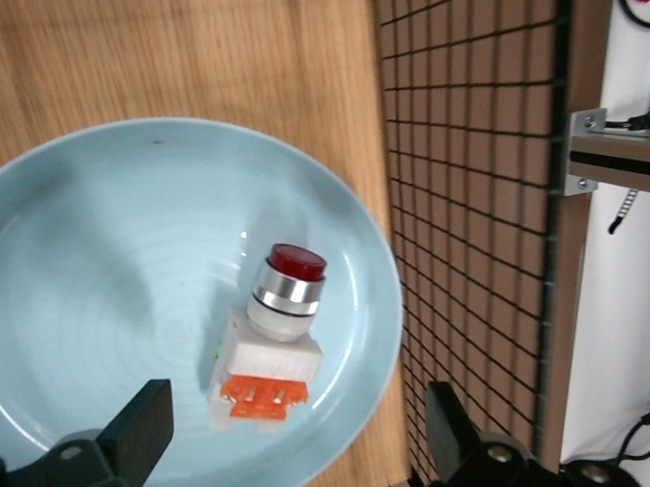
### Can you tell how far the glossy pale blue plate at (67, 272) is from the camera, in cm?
Roughly 16.8 centimetres from the viewpoint.

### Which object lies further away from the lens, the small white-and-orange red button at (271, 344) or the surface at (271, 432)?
I think the surface at (271, 432).

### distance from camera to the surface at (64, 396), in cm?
18.3 centimetres from the camera.

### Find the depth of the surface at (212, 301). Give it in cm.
That's 18.8 centimetres.

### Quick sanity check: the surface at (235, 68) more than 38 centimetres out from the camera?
no

